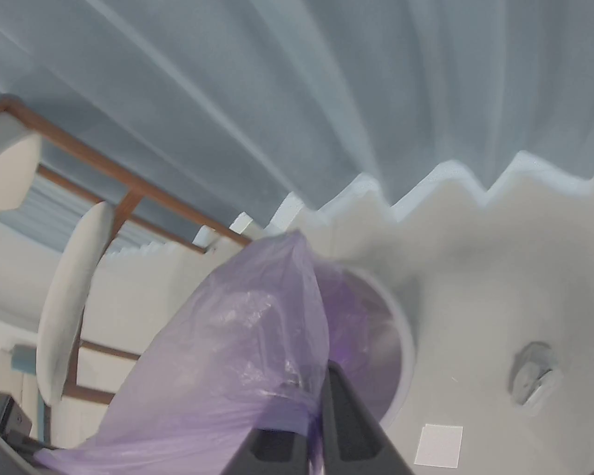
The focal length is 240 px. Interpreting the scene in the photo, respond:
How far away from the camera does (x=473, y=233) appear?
40.7 centimetres

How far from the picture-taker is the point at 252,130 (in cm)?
40.8

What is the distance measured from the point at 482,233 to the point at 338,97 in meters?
0.375

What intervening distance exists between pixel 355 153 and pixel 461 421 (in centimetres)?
55.1

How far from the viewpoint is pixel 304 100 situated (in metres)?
0.409

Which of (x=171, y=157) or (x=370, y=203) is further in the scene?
(x=370, y=203)

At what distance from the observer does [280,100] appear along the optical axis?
1.283ft

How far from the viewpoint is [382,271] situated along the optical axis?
0.489m

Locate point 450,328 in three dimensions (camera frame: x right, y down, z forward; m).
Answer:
(0.274, 0.164, 0.365)

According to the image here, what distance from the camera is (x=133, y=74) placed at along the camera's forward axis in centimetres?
34.7

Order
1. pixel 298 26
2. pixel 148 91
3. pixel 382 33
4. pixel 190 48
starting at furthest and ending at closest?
1. pixel 148 91
2. pixel 190 48
3. pixel 382 33
4. pixel 298 26

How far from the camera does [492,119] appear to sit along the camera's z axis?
0.856 ft

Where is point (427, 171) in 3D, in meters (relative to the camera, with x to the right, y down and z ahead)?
(0.281, -0.147, 0.469)

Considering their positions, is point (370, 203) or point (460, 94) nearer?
point (460, 94)

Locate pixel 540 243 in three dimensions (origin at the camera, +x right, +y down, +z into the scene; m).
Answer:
(0.455, 0.006, 0.320)

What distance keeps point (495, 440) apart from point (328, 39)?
626 mm

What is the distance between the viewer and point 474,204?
1.403 ft

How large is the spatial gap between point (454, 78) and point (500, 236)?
304 millimetres

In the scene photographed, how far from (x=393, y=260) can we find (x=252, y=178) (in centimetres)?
39.5

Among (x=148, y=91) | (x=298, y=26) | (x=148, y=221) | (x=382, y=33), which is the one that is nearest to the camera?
(x=298, y=26)

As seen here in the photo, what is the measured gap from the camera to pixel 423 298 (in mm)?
417

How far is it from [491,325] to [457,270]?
0.398ft

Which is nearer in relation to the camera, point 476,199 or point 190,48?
point 190,48
